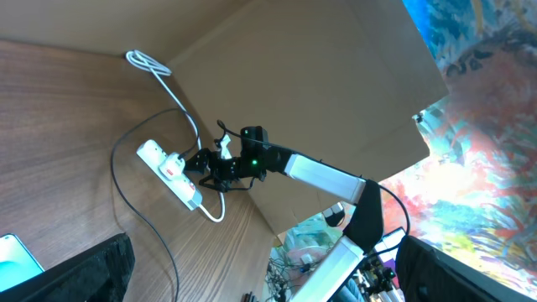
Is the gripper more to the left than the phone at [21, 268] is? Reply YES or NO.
NO.
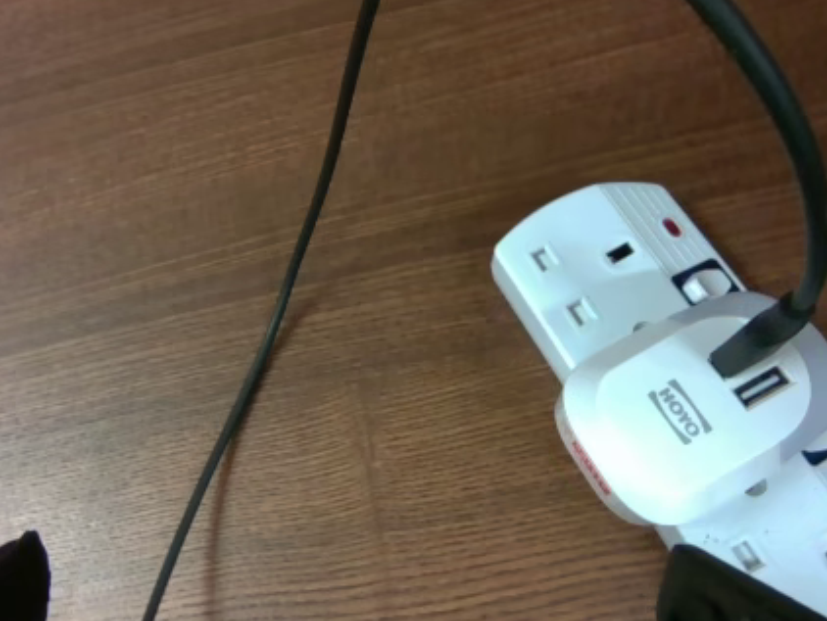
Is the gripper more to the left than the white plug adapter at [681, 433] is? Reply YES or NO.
YES.
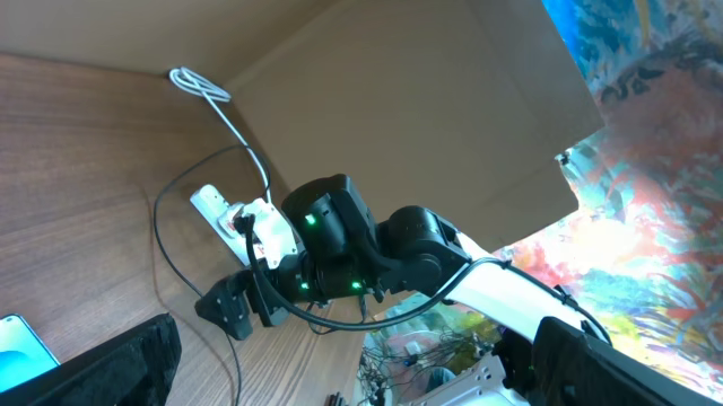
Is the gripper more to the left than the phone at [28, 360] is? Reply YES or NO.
NO.
